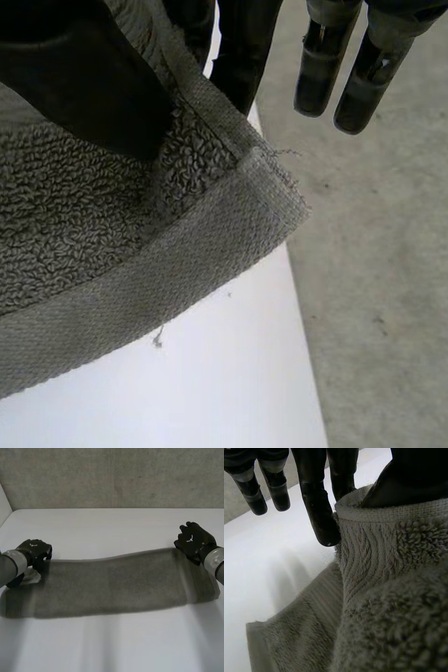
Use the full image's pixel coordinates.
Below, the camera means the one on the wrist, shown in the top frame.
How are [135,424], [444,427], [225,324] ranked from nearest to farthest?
[135,424] < [225,324] < [444,427]

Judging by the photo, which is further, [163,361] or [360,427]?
[360,427]

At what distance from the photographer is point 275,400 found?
1.558 feet

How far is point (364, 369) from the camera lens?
1.854ft

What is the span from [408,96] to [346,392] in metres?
0.42

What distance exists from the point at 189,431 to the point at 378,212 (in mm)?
382

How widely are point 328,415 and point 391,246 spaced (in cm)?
26.1

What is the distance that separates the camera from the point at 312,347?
1.959ft

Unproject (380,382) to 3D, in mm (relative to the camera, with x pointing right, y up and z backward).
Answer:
(214, -217, -556)

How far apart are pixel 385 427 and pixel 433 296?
0.19 m

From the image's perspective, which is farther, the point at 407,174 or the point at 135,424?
the point at 407,174

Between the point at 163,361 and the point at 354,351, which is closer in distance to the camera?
the point at 163,361

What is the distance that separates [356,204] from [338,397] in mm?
280

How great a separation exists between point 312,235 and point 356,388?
22.3 cm

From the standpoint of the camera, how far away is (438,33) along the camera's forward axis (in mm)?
526

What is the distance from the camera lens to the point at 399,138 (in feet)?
1.79

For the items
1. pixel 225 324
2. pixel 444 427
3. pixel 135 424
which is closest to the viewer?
pixel 135 424

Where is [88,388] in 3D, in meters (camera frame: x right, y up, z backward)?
(-0.095, -0.115, -0.269)

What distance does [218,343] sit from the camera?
1.292 feet

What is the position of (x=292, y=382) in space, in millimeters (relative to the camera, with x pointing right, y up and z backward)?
(87, -206, -521)

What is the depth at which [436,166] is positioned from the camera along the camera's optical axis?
52.7 cm

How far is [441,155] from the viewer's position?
0.52 metres

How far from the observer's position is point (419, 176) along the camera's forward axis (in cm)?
53.6
